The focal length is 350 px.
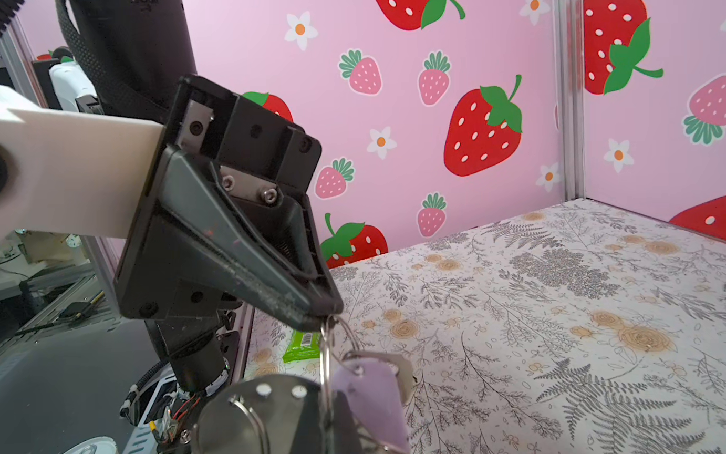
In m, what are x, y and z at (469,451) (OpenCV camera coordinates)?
(0.095, 0.191, 0.342)

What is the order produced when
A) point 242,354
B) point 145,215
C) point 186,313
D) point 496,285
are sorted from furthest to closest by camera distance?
1. point 496,285
2. point 242,354
3. point 186,313
4. point 145,215

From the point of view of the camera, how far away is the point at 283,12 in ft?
2.120

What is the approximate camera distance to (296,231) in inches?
6.09

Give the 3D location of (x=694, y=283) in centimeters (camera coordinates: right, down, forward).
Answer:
(41.4, 6.5, 49.4)

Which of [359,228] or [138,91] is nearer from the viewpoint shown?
[138,91]

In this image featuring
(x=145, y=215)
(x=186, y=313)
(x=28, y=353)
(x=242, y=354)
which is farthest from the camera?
(x=28, y=353)

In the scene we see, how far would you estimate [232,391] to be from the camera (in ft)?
0.316

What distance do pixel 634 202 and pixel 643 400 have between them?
0.491m

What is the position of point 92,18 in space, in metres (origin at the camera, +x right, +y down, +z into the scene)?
(-0.142, -0.102, 0.167)

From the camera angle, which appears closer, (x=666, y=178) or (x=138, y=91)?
(x=138, y=91)

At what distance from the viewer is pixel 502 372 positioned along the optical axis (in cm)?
41.8

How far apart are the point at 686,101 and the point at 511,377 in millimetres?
517

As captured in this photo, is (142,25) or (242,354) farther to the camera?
(242,354)

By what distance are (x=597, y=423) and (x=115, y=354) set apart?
0.692 metres

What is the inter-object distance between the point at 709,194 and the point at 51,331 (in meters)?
1.261

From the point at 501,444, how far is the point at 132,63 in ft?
1.319

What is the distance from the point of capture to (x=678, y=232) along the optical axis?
0.609 metres

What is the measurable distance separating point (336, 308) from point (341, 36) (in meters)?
0.681

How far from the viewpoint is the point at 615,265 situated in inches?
22.15

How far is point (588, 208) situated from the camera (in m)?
0.752

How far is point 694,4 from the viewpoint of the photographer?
0.554 m

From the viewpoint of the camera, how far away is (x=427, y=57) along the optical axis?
2.379ft
